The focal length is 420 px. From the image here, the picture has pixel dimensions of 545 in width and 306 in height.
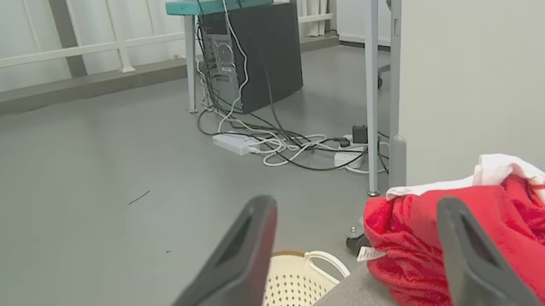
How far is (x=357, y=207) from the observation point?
1.148 m

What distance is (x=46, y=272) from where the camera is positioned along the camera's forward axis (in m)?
1.196

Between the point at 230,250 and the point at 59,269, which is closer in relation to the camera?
the point at 230,250

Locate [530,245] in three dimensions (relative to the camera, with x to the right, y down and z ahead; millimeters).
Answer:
(142, 51, 206)

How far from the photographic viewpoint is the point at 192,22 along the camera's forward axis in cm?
192.9

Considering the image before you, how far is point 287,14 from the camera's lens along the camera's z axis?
2053 mm

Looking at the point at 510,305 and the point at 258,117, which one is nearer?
the point at 510,305

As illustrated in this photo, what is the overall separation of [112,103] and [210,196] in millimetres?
1484

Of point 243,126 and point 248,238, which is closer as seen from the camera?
point 248,238

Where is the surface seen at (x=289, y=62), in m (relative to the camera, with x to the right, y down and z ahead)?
(0.094, -0.444, 2.150)

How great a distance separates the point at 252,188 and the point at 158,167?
470 mm

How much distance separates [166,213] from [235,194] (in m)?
0.208

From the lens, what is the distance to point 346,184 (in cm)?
128.6

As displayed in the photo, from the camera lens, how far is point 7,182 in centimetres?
178.0

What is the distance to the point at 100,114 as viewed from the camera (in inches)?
97.18

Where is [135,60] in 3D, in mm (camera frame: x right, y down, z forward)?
(-804, -556, 2828)

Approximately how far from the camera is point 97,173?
1.716 m

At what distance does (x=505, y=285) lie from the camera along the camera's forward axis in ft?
0.220

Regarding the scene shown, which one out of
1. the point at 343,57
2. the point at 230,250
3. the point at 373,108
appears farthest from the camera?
the point at 343,57

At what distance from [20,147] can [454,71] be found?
1.970 meters

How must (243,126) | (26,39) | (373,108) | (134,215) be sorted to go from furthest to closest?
(26,39) > (243,126) > (134,215) > (373,108)

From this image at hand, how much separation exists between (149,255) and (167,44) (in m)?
2.015

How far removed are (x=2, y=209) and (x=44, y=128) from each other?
2.861 ft
